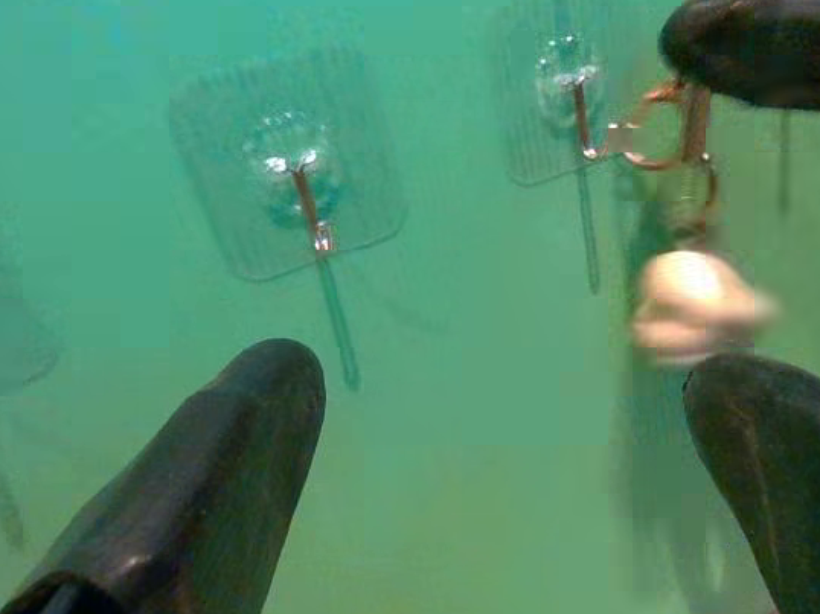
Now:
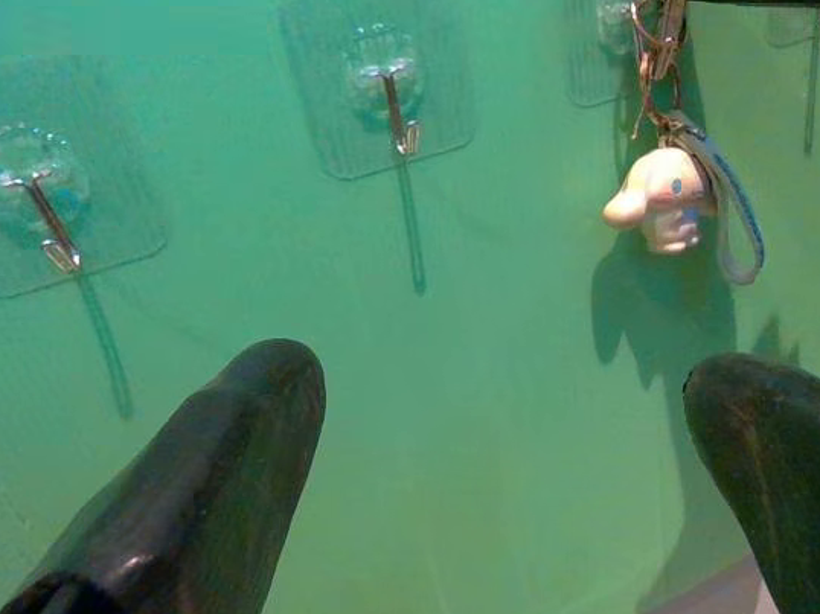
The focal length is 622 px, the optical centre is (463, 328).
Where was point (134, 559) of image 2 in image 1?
on the gripper
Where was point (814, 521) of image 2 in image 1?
on the gripper
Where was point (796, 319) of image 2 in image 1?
hidden
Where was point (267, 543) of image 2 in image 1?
on the gripper
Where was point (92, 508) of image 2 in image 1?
on the gripper
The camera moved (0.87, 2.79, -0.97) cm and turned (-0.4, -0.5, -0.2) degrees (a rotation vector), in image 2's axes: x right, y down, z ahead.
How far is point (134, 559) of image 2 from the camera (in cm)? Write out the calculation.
Match in image 1: it moves with the camera, so can't triangulate
Depth ≈ 5.6 cm
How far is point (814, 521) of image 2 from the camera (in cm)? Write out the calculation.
Match in image 1: it moves with the camera, so can't triangulate
Depth ≈ 7.2 cm
